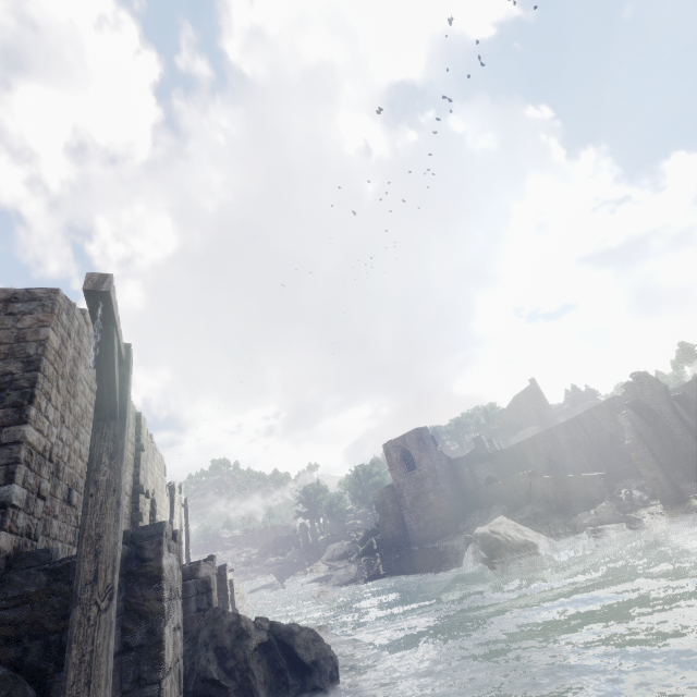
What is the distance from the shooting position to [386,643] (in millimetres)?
15617

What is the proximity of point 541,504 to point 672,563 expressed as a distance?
47.2ft

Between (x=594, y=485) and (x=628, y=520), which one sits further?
(x=594, y=485)

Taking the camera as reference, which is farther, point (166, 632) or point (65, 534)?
point (65, 534)

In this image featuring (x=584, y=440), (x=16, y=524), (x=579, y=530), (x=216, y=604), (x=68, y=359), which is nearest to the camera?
(x=16, y=524)

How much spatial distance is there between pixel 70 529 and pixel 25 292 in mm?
5852

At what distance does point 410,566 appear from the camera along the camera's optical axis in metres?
32.6

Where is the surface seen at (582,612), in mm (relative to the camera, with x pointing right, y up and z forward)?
(9746, -11018, 14539)

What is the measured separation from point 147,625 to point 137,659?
40 cm

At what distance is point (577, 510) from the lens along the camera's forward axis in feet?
85.8

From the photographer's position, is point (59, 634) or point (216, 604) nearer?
point (59, 634)

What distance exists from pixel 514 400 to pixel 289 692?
76.8 metres

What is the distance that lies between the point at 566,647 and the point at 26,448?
1641 cm

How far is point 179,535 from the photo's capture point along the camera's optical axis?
7512 millimetres

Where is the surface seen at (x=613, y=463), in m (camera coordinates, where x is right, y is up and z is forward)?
(25.37, -10.99, 33.34)

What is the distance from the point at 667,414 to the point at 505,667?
23.8 metres

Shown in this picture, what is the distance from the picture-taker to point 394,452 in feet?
139

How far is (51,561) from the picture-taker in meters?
5.70

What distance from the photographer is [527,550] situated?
66.5ft

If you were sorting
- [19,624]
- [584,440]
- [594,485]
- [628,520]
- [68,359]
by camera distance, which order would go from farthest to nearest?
[584,440] > [594,485] > [628,520] > [68,359] > [19,624]

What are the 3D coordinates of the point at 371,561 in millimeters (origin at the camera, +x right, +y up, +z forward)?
(2677, -24342, 39844)

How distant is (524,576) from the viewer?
63.4 ft

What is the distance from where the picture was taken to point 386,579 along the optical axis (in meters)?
32.0
